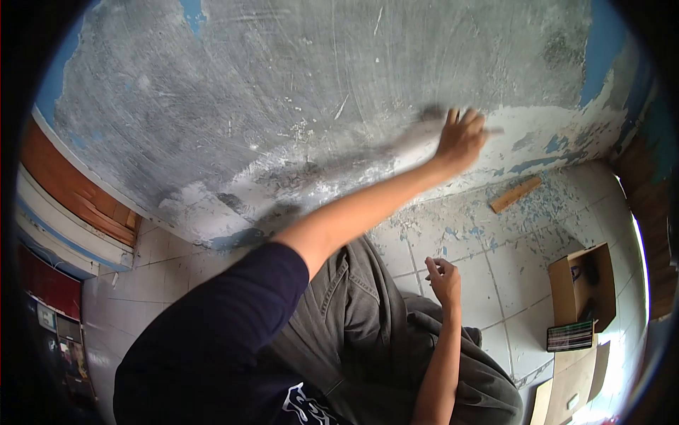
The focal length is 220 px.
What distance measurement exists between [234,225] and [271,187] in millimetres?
212

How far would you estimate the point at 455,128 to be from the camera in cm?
29.4

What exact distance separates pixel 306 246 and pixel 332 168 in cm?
23.0

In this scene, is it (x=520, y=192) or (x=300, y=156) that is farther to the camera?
(x=520, y=192)

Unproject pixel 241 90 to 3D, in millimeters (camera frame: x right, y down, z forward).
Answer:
(-148, -170, 234)

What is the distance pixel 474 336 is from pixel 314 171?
1.555ft

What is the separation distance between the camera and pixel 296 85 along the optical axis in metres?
0.25

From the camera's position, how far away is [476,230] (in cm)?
54.9

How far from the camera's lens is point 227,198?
447 mm

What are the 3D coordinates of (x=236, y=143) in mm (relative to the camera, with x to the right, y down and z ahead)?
(-192, -122, 317)

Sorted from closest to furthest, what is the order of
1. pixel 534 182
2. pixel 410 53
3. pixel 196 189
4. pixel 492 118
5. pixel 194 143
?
pixel 410 53 < pixel 194 143 < pixel 492 118 < pixel 196 189 < pixel 534 182

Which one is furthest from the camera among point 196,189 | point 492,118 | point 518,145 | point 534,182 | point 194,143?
point 534,182

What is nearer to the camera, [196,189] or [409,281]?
[196,189]

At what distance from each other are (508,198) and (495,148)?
22.5 cm

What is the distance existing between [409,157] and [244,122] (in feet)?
1.06

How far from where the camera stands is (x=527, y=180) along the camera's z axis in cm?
57.0

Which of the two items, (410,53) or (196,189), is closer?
(410,53)

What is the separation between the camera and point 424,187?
29.8 cm

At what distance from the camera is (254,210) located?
50.9 centimetres

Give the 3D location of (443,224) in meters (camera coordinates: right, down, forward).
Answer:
(0.261, 0.025, 0.579)

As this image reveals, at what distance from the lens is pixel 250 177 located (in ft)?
1.31

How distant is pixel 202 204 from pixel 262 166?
21.0cm

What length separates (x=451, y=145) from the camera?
0.30 metres
